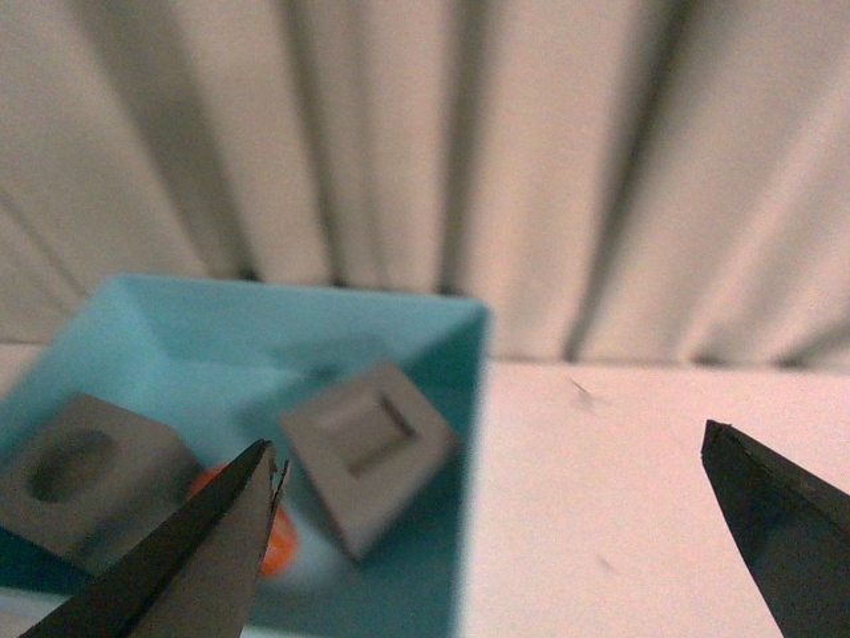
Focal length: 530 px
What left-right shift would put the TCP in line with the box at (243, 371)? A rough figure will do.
17 cm to the left
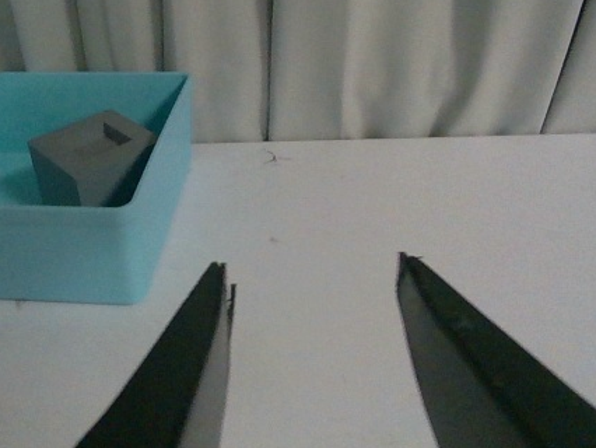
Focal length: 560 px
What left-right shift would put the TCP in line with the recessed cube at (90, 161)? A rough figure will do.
14 cm to the left
